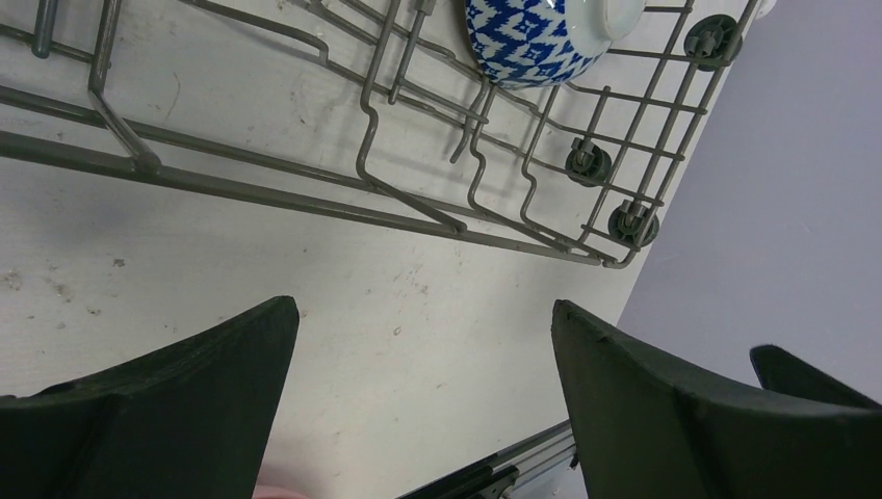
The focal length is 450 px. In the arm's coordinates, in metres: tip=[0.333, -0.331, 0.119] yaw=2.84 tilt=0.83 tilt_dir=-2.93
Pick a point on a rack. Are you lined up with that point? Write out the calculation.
Rack: at (416, 209)
Spot straight below the gripper: (278, 211)
Offset right in the picture ~ 0.079 m
Offset up in the picture ~ -0.019 m
Picture right, in the arm's axes = (cos(yaw), sin(yaw)) = (cos(2.84), sin(2.84)) = (-0.955, 0.297)
Picture up, in the arm's axes = (-sin(yaw), cos(yaw)) = (-0.297, -0.955)
Move = offset right * picture right + offset up * picture up = 0.079 * (-0.955, 0.297) + (-0.019) * (-0.297, -0.955) = (-0.070, 0.042) m
Target = tip + move = (0.333, -0.331) + (-0.070, 0.042) = (0.263, -0.289) m
Length of the move = sqrt((-0.070)**2 + 0.042**2) = 0.082 m
Lined up (within 0.02 m)? 0.082 >= 0.02, so no
